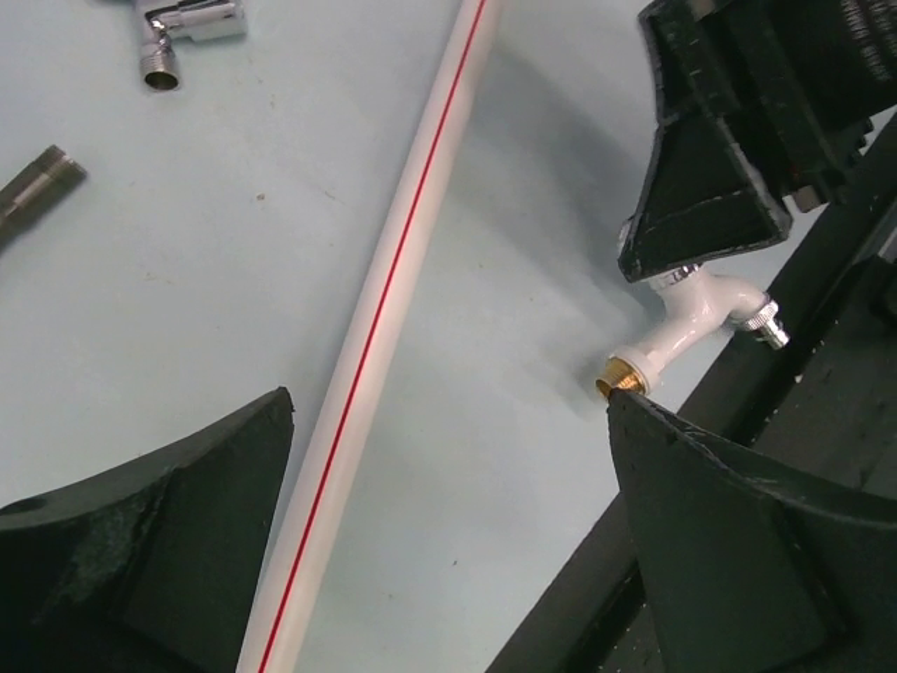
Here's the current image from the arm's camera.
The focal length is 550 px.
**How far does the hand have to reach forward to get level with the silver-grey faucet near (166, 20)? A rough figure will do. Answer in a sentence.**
Ignoring sideways offset, the silver-grey faucet near (166, 20) is ahead of the fingertips along the gripper's axis by 0.24 m.

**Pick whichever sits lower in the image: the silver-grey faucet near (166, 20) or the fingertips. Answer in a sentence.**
The fingertips are lower in the image.

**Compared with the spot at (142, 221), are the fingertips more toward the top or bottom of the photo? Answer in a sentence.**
The fingertips are nearer the bottom of the photo than the spot at (142, 221).

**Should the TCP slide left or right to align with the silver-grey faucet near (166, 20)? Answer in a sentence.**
For alignment with the silver-grey faucet near (166, 20), the direction of travel is left.

